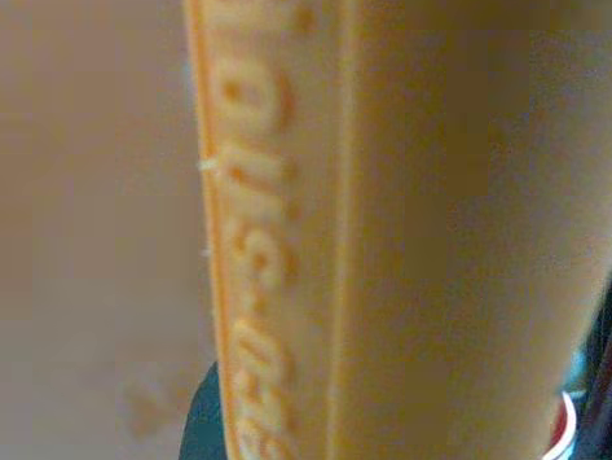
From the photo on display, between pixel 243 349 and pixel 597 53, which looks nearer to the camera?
pixel 597 53

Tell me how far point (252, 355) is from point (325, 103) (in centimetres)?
3.2

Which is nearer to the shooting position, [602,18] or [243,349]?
[602,18]

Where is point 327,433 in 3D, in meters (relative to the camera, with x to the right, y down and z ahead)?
(0.003, 0.024, 0.061)

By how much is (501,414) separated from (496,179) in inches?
1.03

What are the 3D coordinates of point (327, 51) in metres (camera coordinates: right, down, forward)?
(0.002, -0.015, 0.045)

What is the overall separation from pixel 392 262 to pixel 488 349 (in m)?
0.013

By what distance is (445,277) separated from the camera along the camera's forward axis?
0.161 feet

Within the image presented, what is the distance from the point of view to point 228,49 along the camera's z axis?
50 mm

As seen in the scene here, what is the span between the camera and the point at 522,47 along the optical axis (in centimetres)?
4.1

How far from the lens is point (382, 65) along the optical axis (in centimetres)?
4.4

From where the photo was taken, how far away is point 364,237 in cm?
5.0

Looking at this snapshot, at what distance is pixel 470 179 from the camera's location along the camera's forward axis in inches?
1.80

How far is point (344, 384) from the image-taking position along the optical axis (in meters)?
0.057

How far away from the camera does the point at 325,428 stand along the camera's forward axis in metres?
0.060

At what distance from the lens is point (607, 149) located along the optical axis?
4.6 centimetres

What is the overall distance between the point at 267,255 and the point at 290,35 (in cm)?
2.2

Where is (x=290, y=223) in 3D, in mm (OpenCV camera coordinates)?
(-2, -1, 53)

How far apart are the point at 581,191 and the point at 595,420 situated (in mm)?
941
